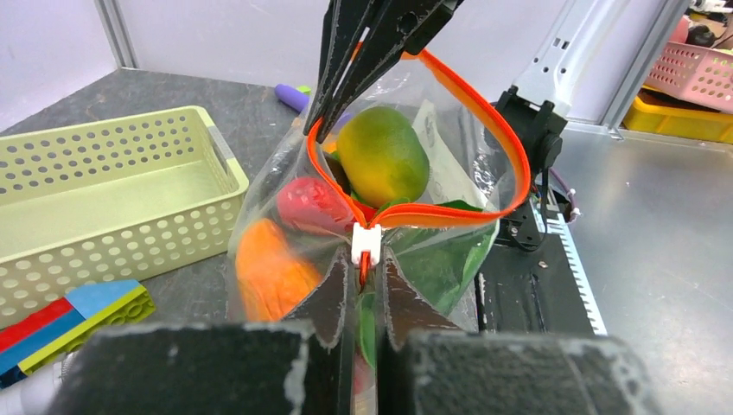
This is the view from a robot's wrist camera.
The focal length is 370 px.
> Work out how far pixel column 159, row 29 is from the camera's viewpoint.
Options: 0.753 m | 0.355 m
0.753 m
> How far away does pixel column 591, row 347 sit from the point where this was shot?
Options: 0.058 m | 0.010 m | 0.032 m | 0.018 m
0.032 m
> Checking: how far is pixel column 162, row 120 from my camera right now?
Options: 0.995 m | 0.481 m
0.481 m
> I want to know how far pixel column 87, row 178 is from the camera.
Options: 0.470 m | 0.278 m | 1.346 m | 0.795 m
0.470 m
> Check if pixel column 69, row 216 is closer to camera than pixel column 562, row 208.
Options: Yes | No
Yes
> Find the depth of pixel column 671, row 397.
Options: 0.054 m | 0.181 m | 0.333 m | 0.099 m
0.333 m
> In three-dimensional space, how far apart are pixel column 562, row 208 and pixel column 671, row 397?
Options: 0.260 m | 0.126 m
0.260 m
